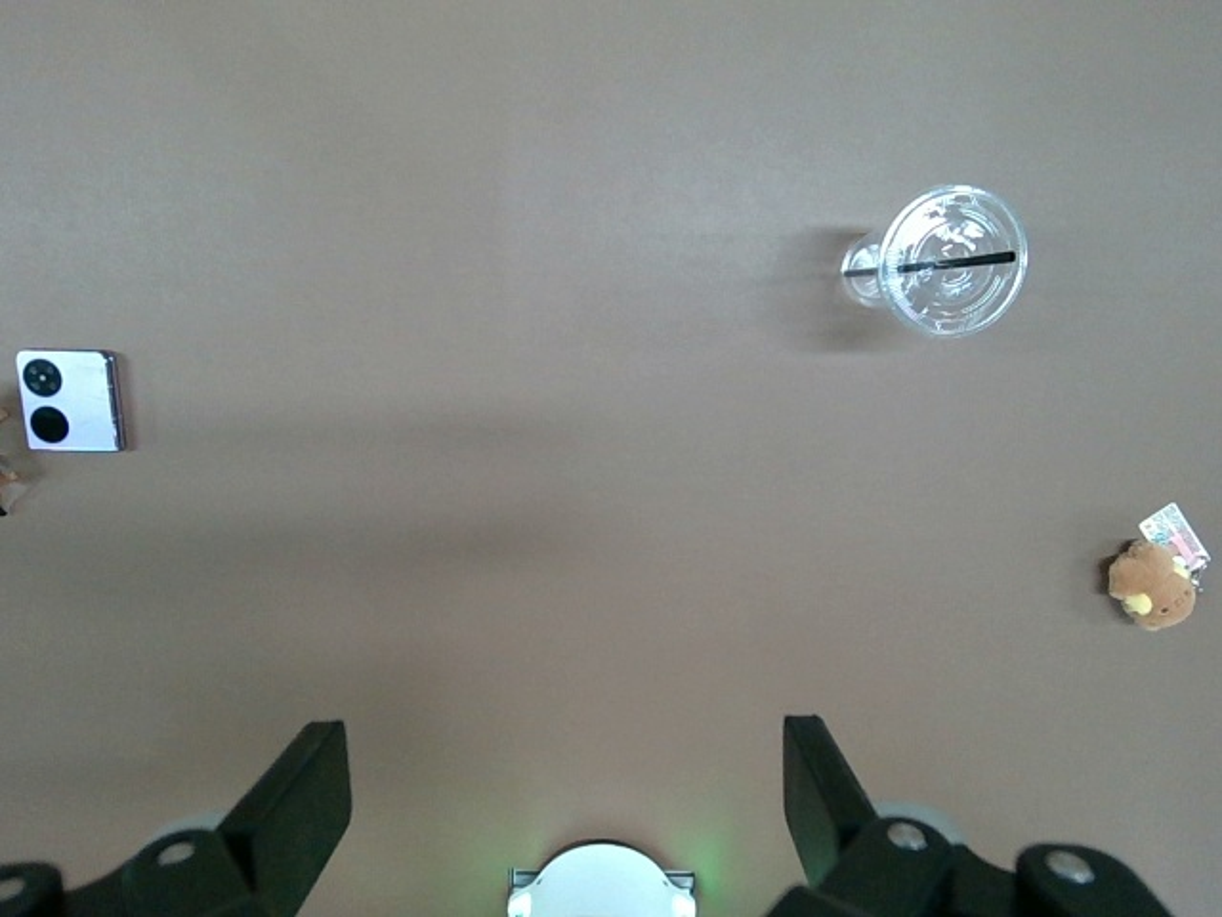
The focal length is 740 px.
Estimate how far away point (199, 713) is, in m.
0.70
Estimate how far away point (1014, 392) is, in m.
0.64
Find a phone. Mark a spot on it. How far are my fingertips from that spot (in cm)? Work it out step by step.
Where the fingertips would meet: at (566, 730), depth: about 16.4 cm
Phone: at (69, 386), depth: about 61.5 cm
Forward = object depth - fingertip depth = 61.5 - 16.4 = 45.1 cm
Right of the fingertips: about -44.8 cm
Down from the fingertips: about -12.3 cm
Total distance = sqrt(forward^2 + right^2 + down^2) = sqrt(45.1^2 + (-44.8)^2 + (-12.3)^2) = 64.7 cm
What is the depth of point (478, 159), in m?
0.59
